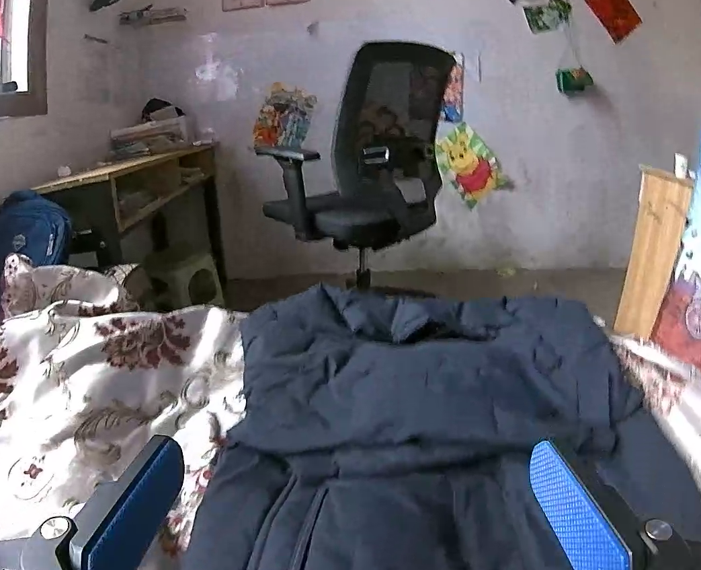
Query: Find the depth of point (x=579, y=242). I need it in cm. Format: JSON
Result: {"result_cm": 206.4}
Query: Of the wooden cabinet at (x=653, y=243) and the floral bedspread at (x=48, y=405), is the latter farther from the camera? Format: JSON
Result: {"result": false}
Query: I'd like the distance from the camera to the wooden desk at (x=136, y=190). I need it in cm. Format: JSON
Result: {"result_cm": 99.5}
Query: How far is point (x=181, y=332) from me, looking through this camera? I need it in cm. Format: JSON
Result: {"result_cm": 56.3}
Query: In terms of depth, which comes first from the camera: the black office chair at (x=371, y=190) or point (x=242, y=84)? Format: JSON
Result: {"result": "black office chair at (x=371, y=190)"}
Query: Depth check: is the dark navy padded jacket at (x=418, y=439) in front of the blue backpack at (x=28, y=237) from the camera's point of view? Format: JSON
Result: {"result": true}
